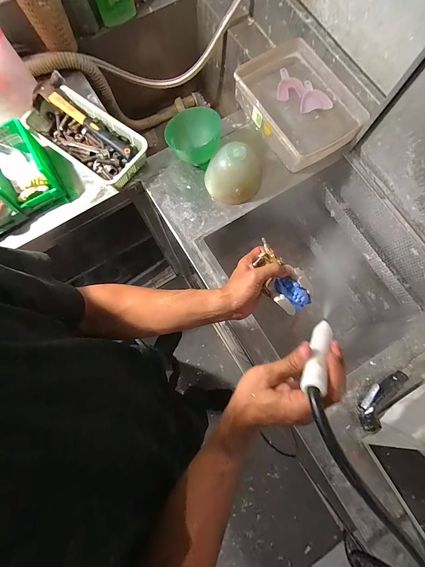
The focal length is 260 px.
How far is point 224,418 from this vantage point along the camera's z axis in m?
0.321

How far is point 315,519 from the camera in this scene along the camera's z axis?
46.07 inches

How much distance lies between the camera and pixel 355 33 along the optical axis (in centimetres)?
51.8

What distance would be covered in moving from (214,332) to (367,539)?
0.995 meters

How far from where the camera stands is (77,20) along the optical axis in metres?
0.651

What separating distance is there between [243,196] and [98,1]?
0.617 meters

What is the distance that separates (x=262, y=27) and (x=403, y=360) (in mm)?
856

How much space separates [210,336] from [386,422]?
98.9 cm

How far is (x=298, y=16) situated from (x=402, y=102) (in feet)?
1.101

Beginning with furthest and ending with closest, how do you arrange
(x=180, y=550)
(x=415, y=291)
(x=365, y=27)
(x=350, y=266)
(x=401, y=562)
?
1. (x=350, y=266)
2. (x=415, y=291)
3. (x=365, y=27)
4. (x=401, y=562)
5. (x=180, y=550)

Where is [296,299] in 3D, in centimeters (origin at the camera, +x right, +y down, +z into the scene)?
(13.2, 2.5, 40.2)

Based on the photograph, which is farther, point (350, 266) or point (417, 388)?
point (350, 266)

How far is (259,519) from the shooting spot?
1.198 metres

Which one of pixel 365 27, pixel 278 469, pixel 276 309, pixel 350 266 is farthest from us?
pixel 278 469

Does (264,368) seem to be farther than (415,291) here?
No

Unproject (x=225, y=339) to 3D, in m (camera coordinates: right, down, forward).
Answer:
(0.071, 0.301, 1.371)

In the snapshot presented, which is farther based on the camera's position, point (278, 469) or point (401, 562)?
point (278, 469)

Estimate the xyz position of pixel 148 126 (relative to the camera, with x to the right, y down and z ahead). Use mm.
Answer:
(-236, -579, 946)

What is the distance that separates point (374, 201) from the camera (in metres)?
0.595

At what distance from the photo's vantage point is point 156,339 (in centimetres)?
129.3

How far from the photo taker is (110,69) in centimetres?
72.8

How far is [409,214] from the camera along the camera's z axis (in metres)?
0.553

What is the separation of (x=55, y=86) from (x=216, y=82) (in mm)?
513
